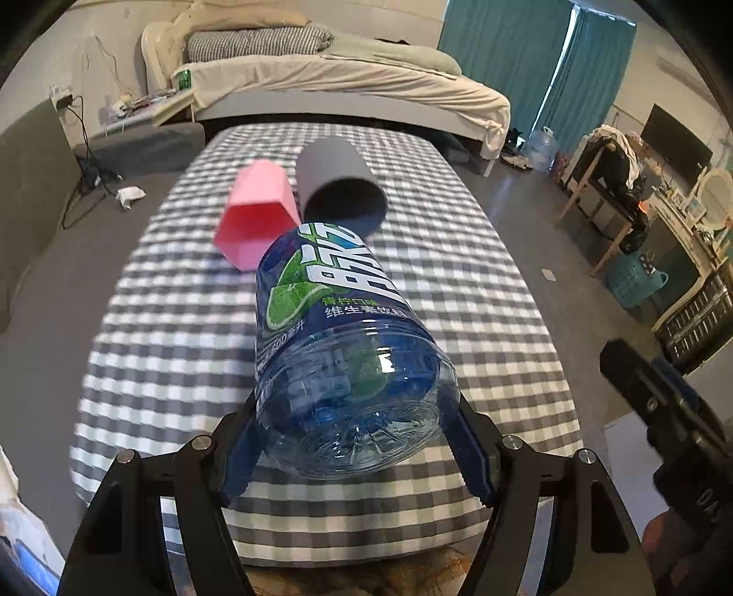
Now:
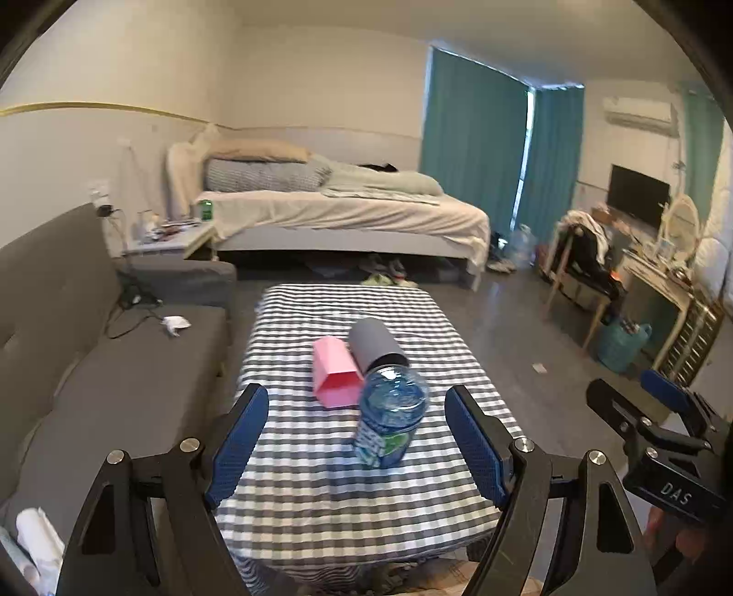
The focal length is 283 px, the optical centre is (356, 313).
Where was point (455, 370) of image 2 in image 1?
[463, 235]
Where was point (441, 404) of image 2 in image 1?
[437, 281]
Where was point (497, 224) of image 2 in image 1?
[517, 122]
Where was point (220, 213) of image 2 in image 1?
[200, 81]
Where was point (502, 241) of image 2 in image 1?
[520, 139]
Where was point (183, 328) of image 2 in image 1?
[136, 198]
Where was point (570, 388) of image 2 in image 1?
[577, 307]
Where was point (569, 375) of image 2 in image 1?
[577, 293]
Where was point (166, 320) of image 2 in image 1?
[120, 193]
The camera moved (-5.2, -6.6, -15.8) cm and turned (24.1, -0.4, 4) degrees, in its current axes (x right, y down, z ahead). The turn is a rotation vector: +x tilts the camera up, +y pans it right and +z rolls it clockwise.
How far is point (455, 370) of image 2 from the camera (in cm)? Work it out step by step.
Same point in image 1: (463, 235)
Lens distortion: too large to triangulate
Depth ≈ 44.9 cm
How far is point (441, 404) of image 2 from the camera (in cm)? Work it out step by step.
Same point in image 1: (437, 281)
Lens distortion: small
With the camera's turn undone = (437, 281) rotated by (-24.1, 0.4, -4) degrees = (444, 397)
Shift in y = 397 − 404 = -7 px, too small to triangulate
Depth ≈ 38.3 cm
